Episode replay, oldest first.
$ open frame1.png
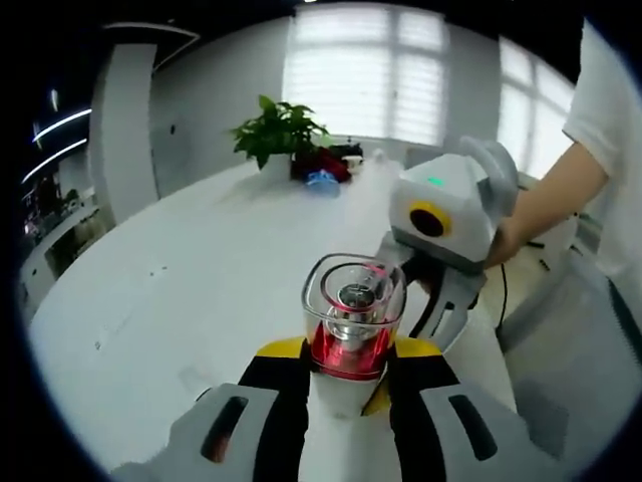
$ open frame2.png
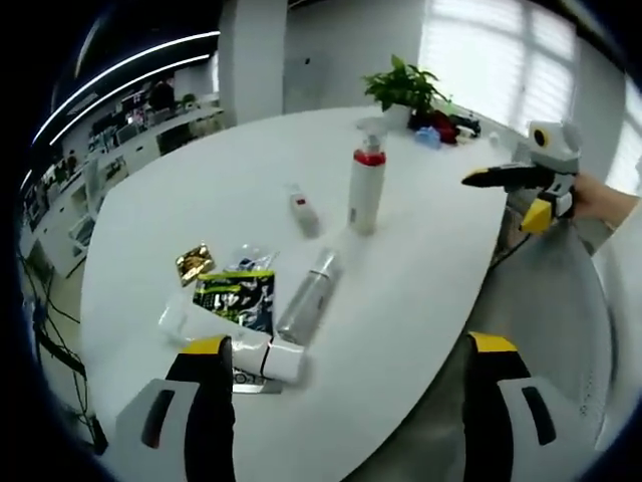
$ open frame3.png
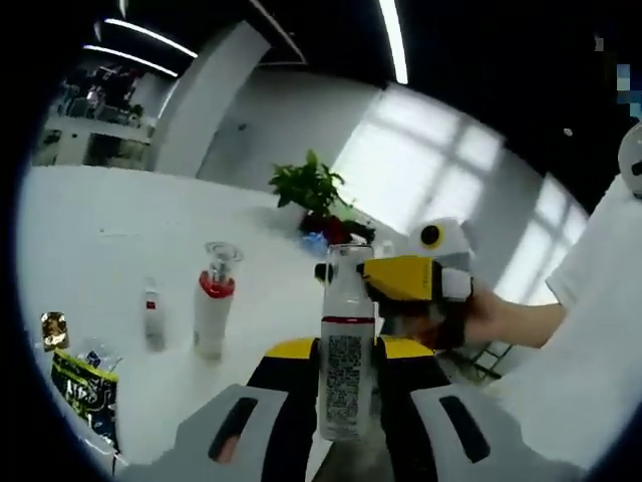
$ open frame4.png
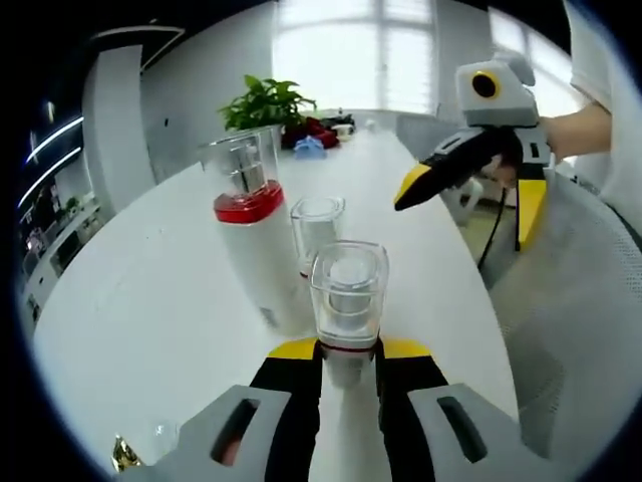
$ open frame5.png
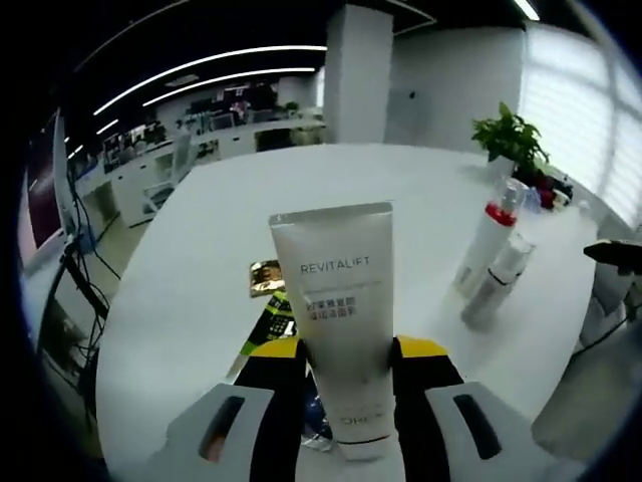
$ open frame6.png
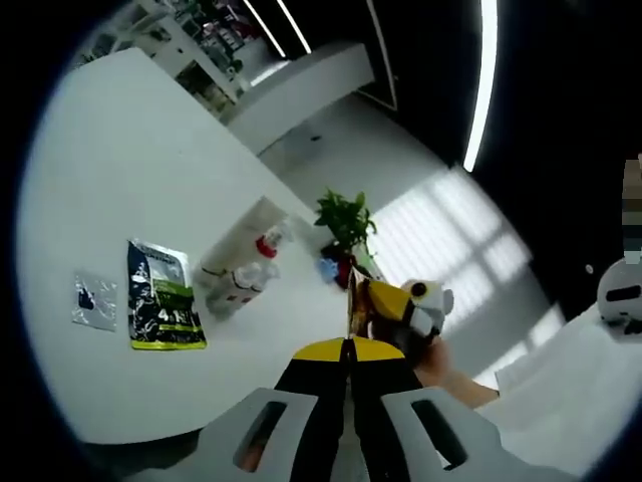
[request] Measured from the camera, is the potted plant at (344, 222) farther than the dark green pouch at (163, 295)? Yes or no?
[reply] Yes.
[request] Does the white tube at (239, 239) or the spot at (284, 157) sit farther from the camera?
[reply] spot at (284, 157)
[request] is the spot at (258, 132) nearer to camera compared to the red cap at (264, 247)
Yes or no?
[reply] No.
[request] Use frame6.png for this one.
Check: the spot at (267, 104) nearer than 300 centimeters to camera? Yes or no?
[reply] Yes.
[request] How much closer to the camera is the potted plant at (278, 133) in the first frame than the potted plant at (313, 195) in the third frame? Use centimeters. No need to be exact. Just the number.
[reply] 24
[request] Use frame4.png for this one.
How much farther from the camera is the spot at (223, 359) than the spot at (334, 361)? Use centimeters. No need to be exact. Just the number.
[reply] 6
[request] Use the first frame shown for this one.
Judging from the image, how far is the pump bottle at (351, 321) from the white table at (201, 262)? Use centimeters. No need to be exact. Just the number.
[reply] 39
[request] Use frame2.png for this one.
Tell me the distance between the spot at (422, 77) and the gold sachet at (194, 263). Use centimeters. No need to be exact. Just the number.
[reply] 110
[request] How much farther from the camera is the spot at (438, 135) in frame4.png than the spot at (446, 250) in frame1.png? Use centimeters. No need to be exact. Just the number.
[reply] 112
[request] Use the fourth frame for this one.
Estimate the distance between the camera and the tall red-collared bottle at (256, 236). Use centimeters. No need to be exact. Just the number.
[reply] 11
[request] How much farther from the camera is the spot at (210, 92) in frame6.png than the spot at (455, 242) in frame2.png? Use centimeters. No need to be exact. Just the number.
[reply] 166
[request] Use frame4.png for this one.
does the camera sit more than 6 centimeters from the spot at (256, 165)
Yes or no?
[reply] Yes.
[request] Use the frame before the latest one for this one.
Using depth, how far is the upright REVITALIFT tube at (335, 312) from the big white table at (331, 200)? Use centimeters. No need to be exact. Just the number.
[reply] 40
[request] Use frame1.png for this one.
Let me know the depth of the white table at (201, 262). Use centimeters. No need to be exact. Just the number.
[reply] 35
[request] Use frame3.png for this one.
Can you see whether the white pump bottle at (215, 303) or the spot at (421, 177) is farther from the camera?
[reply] spot at (421, 177)
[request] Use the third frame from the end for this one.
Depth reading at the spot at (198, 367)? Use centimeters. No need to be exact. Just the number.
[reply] 14
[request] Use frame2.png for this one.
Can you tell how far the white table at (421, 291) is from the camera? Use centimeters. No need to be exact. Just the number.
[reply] 27
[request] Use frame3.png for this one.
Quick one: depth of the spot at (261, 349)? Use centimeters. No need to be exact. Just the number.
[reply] 30
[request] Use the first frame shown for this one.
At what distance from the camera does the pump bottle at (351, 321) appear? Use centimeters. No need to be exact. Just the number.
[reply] 8
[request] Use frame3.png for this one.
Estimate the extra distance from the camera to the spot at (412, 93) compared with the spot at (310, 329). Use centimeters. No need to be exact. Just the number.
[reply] 159
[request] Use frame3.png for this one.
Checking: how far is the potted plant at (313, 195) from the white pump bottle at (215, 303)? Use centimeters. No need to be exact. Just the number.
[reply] 76
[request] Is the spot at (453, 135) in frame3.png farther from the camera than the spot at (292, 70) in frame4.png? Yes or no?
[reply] Yes.
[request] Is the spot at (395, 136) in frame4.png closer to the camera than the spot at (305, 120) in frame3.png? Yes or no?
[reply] Yes.
